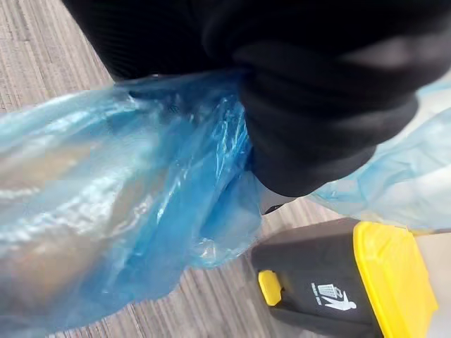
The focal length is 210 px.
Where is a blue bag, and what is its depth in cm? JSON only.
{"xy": [106, 197], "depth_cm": 7.7}
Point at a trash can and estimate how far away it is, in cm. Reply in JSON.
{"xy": [345, 282], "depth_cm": 48.0}
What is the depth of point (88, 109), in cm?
7.4
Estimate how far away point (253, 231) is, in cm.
11.3
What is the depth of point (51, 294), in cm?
7.1
